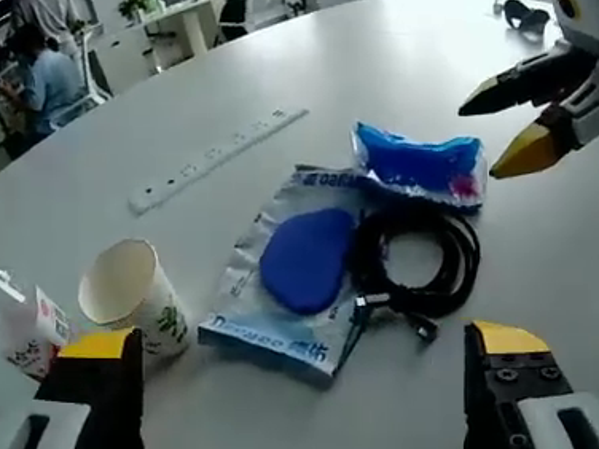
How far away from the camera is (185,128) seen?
53.1 cm

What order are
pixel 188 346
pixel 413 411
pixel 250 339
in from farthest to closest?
pixel 188 346
pixel 250 339
pixel 413 411

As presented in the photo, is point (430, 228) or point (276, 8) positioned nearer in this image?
point (430, 228)

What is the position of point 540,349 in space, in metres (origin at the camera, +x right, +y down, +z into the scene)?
(0.076, 0.042, 0.082)

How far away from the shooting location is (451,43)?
2.086 ft

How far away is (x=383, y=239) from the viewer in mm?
285

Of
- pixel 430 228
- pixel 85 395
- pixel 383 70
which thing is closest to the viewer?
pixel 85 395

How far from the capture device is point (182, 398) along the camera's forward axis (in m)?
0.221

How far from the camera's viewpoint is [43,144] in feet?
2.250

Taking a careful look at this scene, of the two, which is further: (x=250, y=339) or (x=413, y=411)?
(x=250, y=339)

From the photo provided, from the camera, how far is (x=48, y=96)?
1475mm

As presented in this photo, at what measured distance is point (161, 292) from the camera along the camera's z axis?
0.698ft

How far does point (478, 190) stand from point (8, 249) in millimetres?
651

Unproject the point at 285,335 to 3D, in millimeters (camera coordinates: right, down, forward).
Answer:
(-10, 82, 241)

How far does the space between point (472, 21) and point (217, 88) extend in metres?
0.775

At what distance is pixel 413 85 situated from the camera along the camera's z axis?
50.5 cm

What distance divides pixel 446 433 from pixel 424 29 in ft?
2.921

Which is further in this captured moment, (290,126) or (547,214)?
(290,126)

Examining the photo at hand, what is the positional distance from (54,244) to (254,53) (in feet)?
2.194

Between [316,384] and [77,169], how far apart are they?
55.7cm

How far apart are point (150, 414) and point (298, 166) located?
0.287 meters

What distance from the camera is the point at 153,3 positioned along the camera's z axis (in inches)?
100.13

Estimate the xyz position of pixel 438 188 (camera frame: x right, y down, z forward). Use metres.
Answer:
(0.135, -0.032, 0.305)
